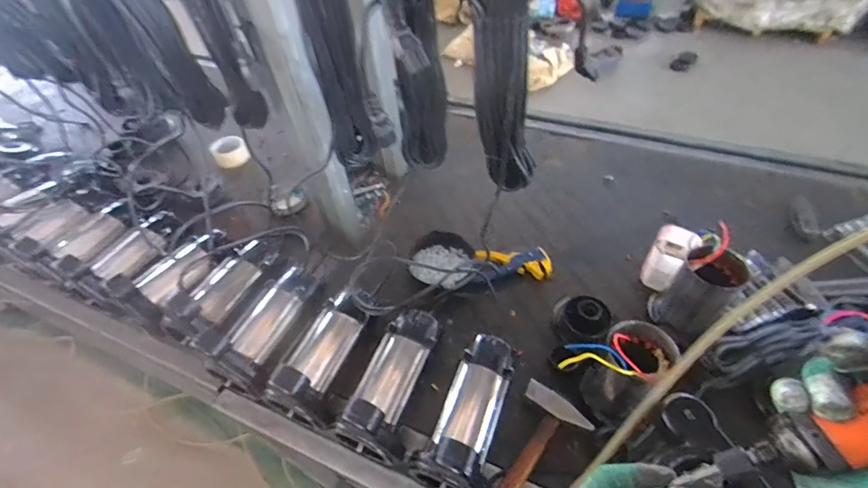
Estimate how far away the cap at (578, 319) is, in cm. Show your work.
Endpoints: (551, 319), (613, 319)
Physical span ≈ 11.3 cm
Apparent span = 613 − 551 = 62 px
Focal length ≈ 410 px
Distance = focal length × physical span / apparent span = 410 × 11.3 / 62 = 74.7 cm
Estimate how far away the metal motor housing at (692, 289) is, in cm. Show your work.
Endpoints: (735, 251), (665, 330)
Physical span ≈ 18.1 cm
Apparent span = √((735 − 665)² + (330 − 251)²) = 106 px
Distance = focal length × physical span / apparent span = 410 × 18.1 / 106 = 70.0 cm
